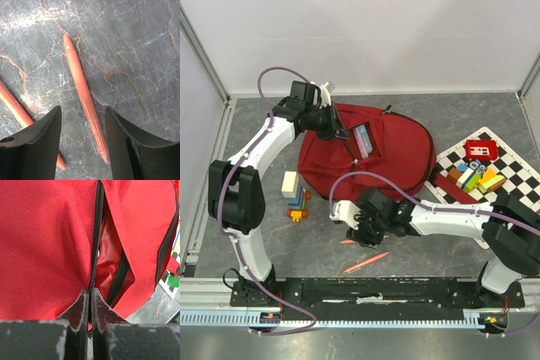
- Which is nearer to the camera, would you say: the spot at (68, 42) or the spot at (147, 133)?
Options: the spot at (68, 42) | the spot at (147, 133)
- the spot at (147, 133)
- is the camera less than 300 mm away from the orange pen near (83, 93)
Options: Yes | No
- Yes
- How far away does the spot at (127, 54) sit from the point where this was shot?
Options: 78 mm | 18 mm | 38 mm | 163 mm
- 163 mm
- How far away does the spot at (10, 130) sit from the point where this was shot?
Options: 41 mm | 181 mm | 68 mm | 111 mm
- 181 mm
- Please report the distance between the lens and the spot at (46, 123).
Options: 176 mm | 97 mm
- 97 mm
